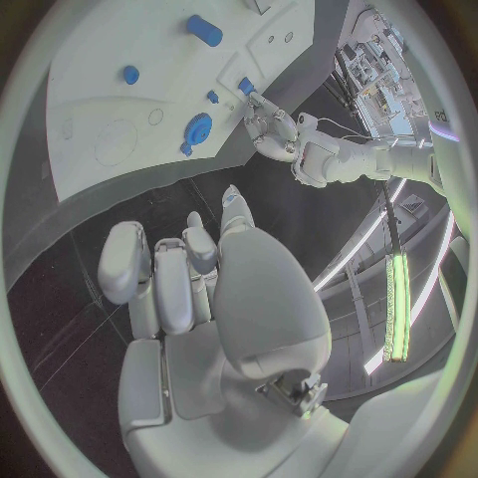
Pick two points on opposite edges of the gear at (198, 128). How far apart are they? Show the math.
True size ≈ 5.4 cm
Edges: (191, 143), (206, 114)
Size in the image = sqrt((206 - 191)^2 + (143 - 114)^2) = 33 px
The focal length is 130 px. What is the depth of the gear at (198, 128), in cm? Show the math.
Distance from the camera = focal length * true size / size in the image = 130 * 5.4 / 33 = 21.3 cm
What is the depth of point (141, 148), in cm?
16.7
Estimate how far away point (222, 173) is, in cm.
98.4
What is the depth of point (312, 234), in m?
1.00
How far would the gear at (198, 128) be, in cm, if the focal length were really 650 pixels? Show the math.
Distance from the camera = focal length * true size / size in the image = 650 * 5.4 / 33 = 106.4 cm
